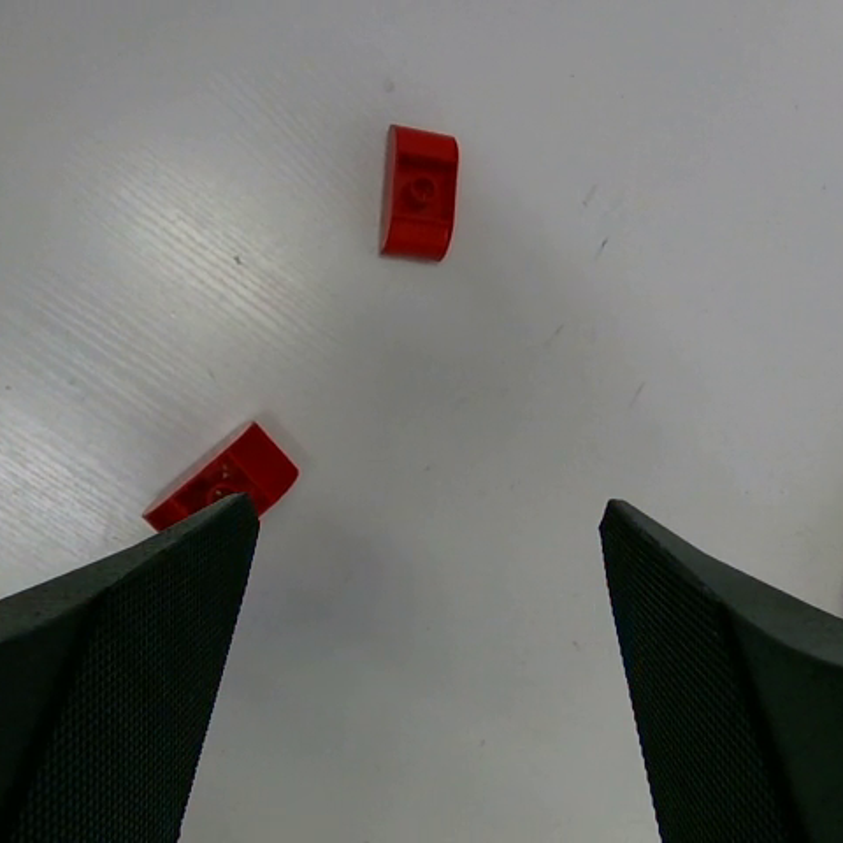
[request] Should you shift left or right to be lined up with the flat red lego seen at (222, 480)?
[reply] left
[request] Is the rounded red lego seen at (422, 190) inside 400 mm of the manipulator's finger tips? Answer yes or no.
[reply] Yes
[request] Depth to the flat red lego seen at (222, 480), please. (Unit: millimetres) Leave out the unit.
[reply] 295
